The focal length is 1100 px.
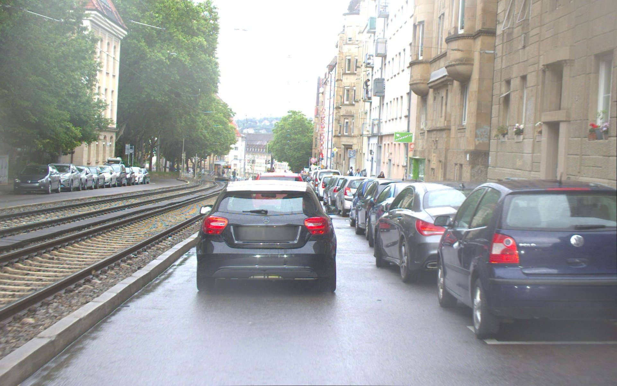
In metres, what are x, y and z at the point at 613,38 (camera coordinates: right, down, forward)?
(6.43, -3.13, 23.04)

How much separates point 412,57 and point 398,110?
739cm

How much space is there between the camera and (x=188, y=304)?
12954 millimetres

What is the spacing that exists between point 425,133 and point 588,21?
30.9m

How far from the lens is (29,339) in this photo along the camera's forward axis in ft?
31.5

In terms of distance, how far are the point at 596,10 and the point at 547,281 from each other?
16.0m

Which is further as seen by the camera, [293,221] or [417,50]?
[417,50]

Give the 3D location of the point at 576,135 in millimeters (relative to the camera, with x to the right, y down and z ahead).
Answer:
(6189, -1210, 25181)

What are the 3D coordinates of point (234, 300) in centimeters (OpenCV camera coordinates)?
(-88, 134, 1334)

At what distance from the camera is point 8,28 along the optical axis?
51.4m

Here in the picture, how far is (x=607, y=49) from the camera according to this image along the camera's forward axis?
23401mm

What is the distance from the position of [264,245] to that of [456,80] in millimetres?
32777

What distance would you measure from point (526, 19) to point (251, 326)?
22.6m

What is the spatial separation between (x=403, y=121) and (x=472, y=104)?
26.8m

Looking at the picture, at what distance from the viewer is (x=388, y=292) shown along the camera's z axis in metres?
14.1

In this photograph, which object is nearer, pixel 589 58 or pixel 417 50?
pixel 589 58

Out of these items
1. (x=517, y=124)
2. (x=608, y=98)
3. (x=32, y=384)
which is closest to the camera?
(x=32, y=384)

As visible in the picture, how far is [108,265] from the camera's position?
17.9 meters

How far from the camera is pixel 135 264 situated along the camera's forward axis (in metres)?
17.4

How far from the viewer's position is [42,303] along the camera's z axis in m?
12.0

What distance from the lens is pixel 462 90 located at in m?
44.1

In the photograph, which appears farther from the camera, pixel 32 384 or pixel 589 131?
pixel 589 131

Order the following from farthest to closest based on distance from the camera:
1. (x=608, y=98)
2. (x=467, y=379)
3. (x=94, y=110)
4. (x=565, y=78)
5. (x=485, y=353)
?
(x=94, y=110)
(x=565, y=78)
(x=608, y=98)
(x=485, y=353)
(x=467, y=379)
